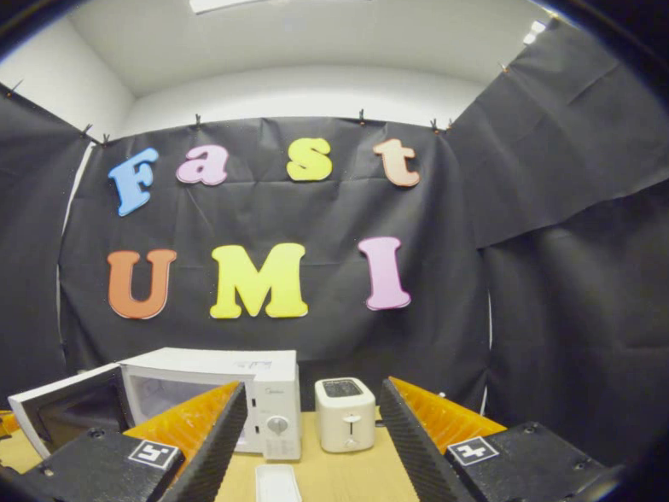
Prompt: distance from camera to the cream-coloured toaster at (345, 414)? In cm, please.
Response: I'd say 49.4cm.

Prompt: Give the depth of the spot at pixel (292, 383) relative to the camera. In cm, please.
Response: The spot at pixel (292, 383) sits about 45.5cm away.

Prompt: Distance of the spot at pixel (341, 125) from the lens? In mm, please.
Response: The camera is 1267mm from the spot at pixel (341, 125).

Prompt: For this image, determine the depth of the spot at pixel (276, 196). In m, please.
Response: Depth: 1.104m.

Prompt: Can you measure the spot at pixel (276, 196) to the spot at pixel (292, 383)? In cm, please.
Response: That's roughly 86.4cm.

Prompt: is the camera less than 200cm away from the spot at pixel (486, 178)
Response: yes

